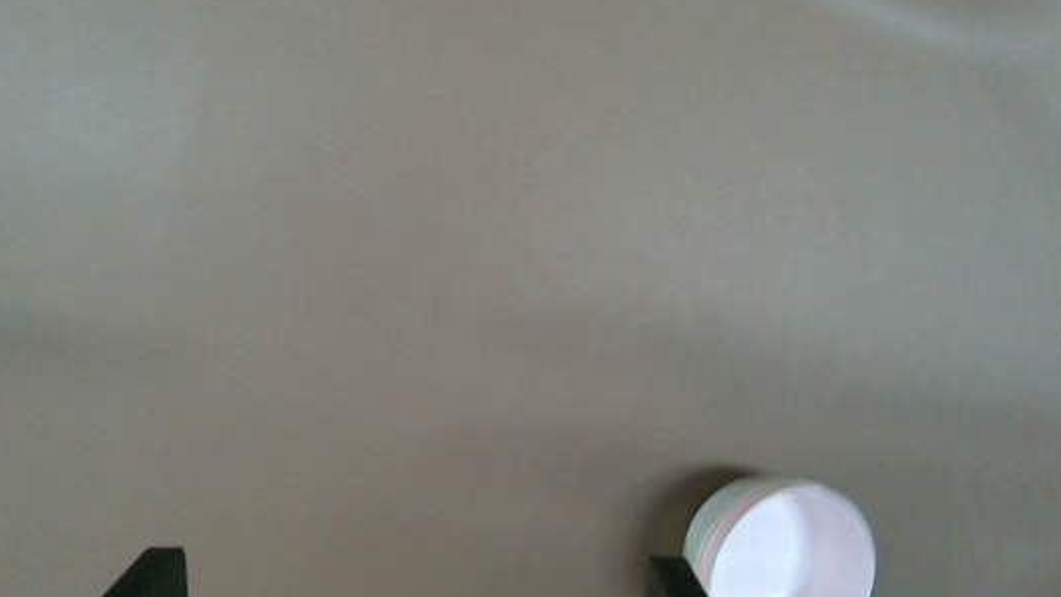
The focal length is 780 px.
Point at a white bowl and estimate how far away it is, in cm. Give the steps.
Location: (778, 551)
Edge pixels: (686, 546), (874, 584)
Apparent span = sqrt((874 - 686)^2 + (584 - 546)^2) = 192 px
Actual span: about 12.4 cm
Distance = focal length * actual span / apparent span = 780 * 12.4 / 192 = 50.4 cm
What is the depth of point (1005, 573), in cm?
56.0
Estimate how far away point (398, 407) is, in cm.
50.8
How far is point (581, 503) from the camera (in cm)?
52.5
